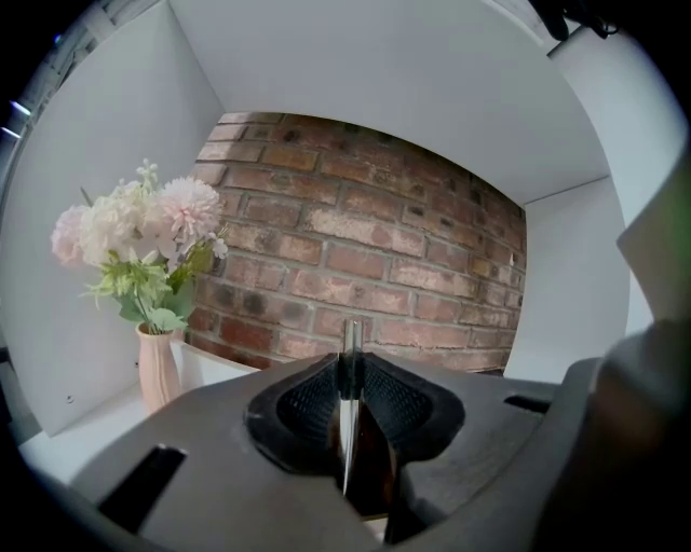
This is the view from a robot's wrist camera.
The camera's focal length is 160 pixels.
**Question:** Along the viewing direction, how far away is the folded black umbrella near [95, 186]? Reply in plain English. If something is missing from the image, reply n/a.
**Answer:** n/a

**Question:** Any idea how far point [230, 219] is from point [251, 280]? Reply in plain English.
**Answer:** Roughly 126 millimetres in a straight line.

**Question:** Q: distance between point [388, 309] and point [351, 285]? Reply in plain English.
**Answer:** Roughly 85 millimetres in a straight line.

